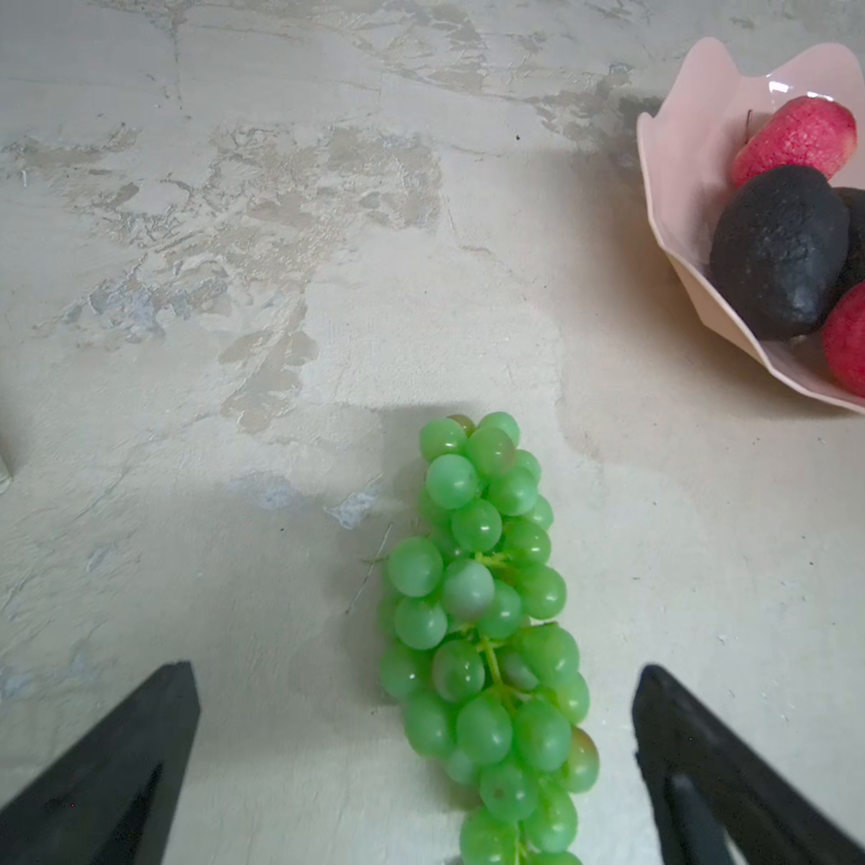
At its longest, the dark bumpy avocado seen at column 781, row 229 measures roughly 8.6 centimetres.
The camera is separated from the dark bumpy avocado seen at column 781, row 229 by 24.8 centimetres.
